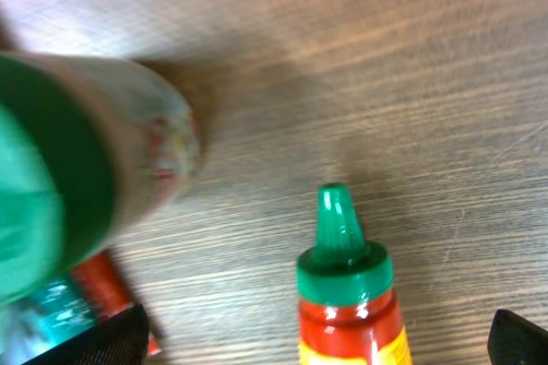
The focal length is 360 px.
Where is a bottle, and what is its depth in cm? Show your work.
Position in the image: (355, 349)
Opposite edges: (298, 290), (391, 287)
Span in the image = sqrt((391 - 298)^2 + (290 - 287)^2) = 93 px
Physical span ≈ 3.6 cm
Distance from the camera = focal length * physical span / span in the image = 360 * 3.6 / 93 = 13.9 cm
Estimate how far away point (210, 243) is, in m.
0.179
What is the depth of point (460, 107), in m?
0.143
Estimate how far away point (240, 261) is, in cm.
18.0
